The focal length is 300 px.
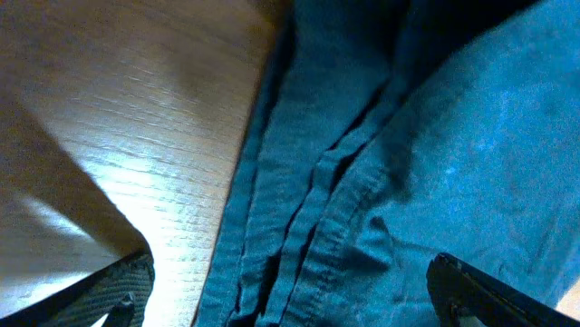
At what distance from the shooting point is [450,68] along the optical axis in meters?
0.123

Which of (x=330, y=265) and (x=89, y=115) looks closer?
(x=89, y=115)

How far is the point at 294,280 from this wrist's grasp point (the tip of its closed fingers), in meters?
0.040

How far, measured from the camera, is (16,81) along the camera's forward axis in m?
0.061

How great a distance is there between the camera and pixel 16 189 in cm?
6.9

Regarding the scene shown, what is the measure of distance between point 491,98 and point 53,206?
17.8cm

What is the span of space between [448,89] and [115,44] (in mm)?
123

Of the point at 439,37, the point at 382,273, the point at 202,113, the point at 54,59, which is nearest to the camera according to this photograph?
the point at 54,59

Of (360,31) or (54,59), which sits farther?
(360,31)

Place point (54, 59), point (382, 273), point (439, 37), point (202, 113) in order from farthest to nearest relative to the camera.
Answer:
point (382, 273)
point (439, 37)
point (202, 113)
point (54, 59)

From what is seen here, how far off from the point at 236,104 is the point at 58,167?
0.048 m

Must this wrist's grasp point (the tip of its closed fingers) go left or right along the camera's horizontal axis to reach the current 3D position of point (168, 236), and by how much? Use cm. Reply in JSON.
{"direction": "left", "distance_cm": 4.0}

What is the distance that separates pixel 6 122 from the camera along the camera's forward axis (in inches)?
2.48

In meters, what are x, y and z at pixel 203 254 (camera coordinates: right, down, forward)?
(-0.033, 0.033, 0.107)

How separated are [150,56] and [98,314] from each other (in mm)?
63

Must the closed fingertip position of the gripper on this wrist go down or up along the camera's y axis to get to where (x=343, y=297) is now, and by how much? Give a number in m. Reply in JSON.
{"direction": "down", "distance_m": 0.033}

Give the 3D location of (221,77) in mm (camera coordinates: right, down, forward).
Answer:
(-20, -24, 82)

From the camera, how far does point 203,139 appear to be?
8.7 cm

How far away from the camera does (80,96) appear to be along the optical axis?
0.221ft

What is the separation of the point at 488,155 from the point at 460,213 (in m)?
0.037

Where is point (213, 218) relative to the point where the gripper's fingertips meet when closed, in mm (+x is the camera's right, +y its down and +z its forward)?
(-27, -15, 7)

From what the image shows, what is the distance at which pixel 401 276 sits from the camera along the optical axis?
166 mm

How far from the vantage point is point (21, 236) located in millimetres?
74

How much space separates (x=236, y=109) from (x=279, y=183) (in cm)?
3.3

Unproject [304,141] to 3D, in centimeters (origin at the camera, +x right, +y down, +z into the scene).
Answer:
(0.4, -0.8, 10.5)

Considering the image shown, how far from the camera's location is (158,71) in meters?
0.073
